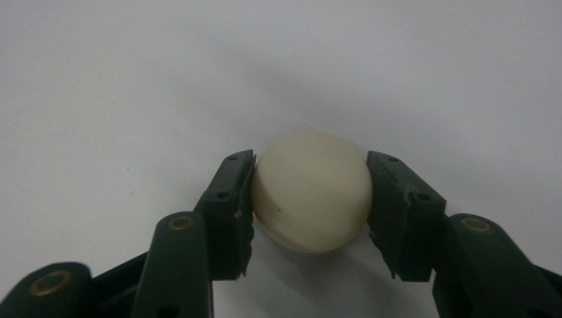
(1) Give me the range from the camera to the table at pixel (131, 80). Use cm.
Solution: Roughly 13.4 cm.
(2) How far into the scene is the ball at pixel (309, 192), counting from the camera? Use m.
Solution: Roughly 0.083 m.
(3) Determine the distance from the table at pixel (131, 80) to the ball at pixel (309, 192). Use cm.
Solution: Roughly 10.4 cm.
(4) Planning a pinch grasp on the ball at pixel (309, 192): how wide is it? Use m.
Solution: Roughly 0.036 m.
